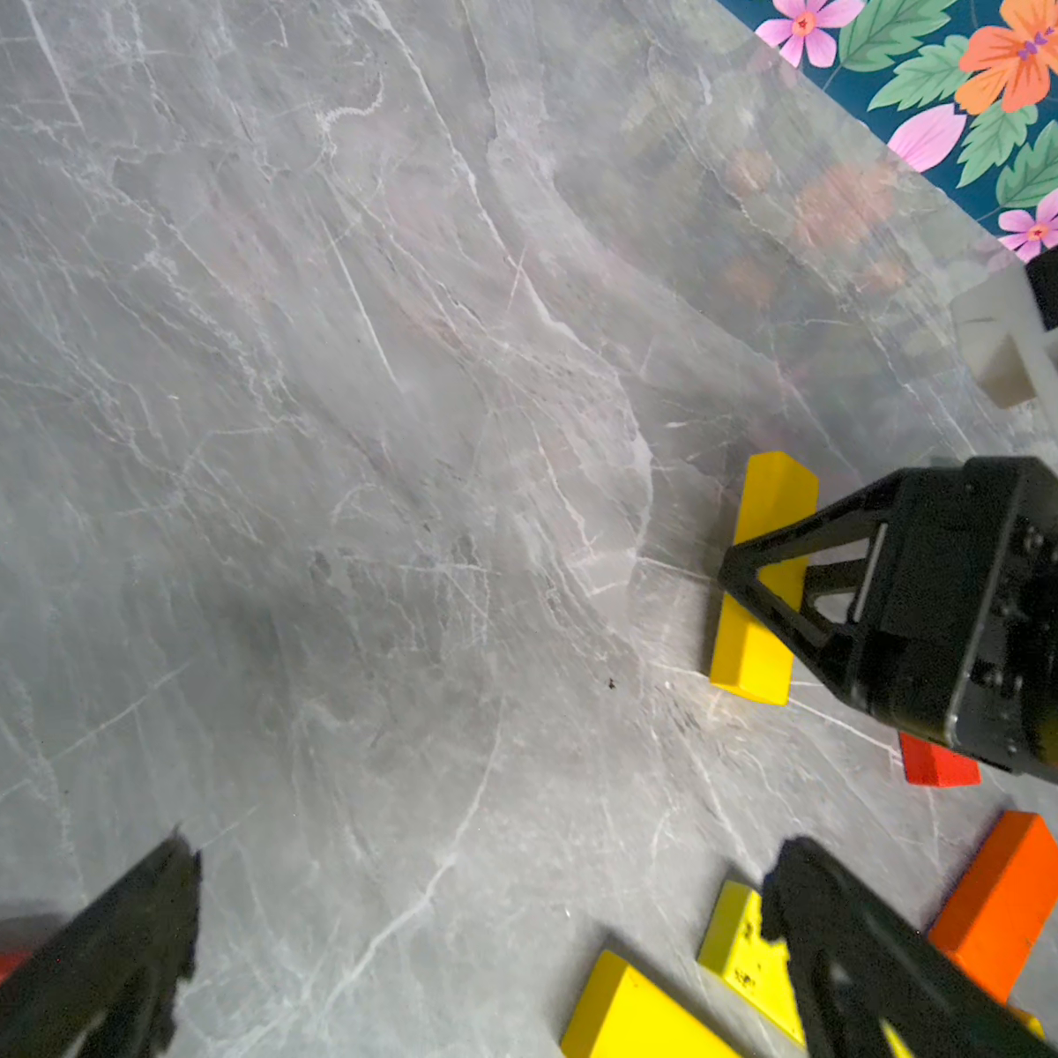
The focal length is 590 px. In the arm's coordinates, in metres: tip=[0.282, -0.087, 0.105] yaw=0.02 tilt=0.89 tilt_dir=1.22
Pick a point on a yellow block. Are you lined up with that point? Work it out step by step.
Yellow block: pixel (752, 663)
Where the gripper would land if it went straight down: (371, 817)
Error right in the picture: about 0.135 m
Error up in the picture: about 0.047 m
Picture right, in the arm's axes = (cos(yaw), sin(yaw)) = (cos(0.02), sin(0.02)) = (1.000, 0.020)
Picture up, in the arm's axes = (-sin(yaw), cos(yaw)) = (-0.020, 1.000)
Move = error right * picture right + error up * picture up = 0.135 * (1.000, 0.020) + 0.047 * (-0.020, 1.000) = (0.134, 0.050) m
Goal = tip + move = (0.282, -0.087) + (0.134, 0.050) = (0.416, -0.037) m
Distance to move = sqrt(0.134^2 + 0.050^2) = 0.143 m
Lined up (within 0.02 m)? 0.143 >= 0.02, so no
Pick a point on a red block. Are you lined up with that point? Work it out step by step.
Red block: pixel (946, 773)
Where the gripper would land if it went straight down: (371, 817)
Error right in the picture: about 0.244 m
Error up in the picture: about 0.010 m
Picture right, in the arm's axes = (cos(yaw), sin(yaw)) = (cos(0.02), sin(0.02)) = (1.000, 0.020)
Picture up, in the arm's axes = (-sin(yaw), cos(yaw)) = (-0.020, 1.000)
Move = error right * picture right + error up * picture up = 0.244 * (1.000, 0.020) + 0.010 * (-0.020, 1.000) = (0.244, 0.015) m
Goal = tip + move = (0.282, -0.087) + (0.244, 0.015) = (0.526, -0.072) m
Distance to move = sqrt(0.244^2 + 0.015^2) = 0.244 m
Lined up (within 0.02 m)? 0.244 >= 0.02, so no
